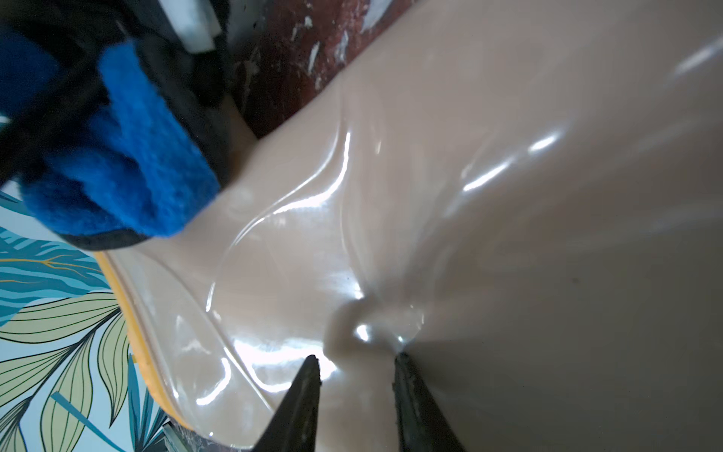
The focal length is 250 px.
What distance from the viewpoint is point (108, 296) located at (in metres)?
0.536

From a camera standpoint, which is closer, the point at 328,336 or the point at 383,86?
the point at 383,86

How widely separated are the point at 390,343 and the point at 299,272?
4.3 cm

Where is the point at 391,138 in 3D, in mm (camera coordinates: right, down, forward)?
(11, -23, 75)

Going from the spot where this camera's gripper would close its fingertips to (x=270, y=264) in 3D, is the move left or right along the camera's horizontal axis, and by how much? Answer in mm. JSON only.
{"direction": "left", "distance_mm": 37}

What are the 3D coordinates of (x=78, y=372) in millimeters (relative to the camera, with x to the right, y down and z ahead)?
(-527, 266, 481)

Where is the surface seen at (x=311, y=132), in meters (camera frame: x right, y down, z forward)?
(-0.016, -0.030, 0.092)

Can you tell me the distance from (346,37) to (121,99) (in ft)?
0.246

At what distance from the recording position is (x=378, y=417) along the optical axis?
97mm

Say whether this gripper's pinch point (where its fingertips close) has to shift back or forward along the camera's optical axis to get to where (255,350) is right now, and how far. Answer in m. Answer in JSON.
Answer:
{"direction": "forward", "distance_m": 0.027}

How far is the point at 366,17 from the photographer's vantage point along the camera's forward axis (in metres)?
0.086

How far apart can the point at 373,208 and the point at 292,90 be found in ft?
0.236

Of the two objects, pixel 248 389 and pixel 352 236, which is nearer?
pixel 352 236

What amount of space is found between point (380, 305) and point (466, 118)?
0.063 m

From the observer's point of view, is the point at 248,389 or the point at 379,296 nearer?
the point at 379,296

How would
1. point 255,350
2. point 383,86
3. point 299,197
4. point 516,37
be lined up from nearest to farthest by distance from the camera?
point 516,37 → point 383,86 → point 299,197 → point 255,350

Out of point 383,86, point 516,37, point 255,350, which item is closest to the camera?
point 516,37

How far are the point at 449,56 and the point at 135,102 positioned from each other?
0.088 metres

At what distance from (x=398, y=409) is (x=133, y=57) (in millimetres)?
131

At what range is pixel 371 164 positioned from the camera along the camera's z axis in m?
0.081

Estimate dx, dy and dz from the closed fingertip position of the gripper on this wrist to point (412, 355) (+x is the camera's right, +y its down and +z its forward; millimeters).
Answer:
(19, -8, -8)

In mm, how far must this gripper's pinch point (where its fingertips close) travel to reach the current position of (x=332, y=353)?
14

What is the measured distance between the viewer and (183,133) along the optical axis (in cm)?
7.8

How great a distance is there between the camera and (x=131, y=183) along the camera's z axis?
8.8 cm

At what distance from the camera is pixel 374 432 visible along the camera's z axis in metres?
0.099

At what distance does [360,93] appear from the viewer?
0.267 ft

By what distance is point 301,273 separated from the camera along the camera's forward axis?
0.341ft
